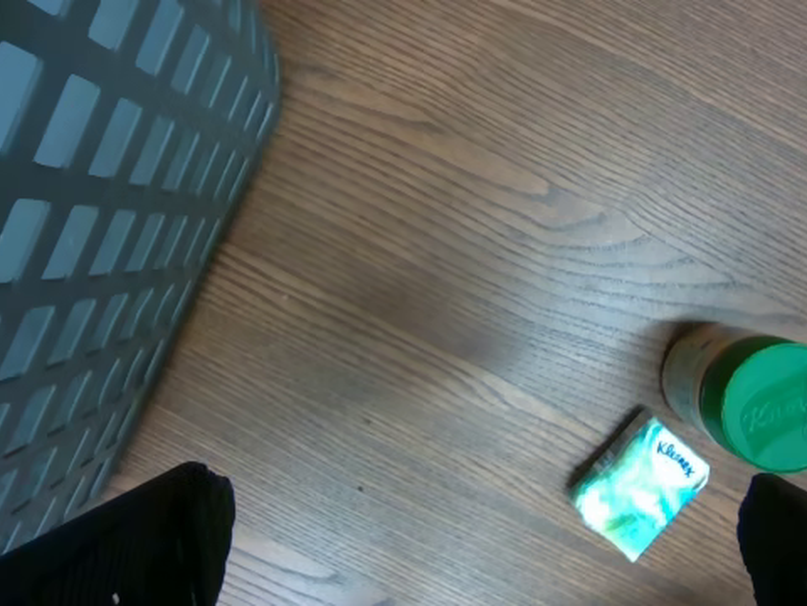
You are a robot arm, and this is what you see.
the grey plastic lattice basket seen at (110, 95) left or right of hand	Left
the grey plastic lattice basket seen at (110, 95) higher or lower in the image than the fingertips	Higher
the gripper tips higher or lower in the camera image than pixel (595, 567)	Higher
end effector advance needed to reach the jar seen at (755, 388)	148 millimetres
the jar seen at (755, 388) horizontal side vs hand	Right
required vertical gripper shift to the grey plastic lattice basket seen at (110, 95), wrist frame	57 millimetres up
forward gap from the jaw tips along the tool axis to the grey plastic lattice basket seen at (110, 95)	101 millimetres
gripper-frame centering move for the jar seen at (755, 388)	134 millimetres right, 80 millimetres down
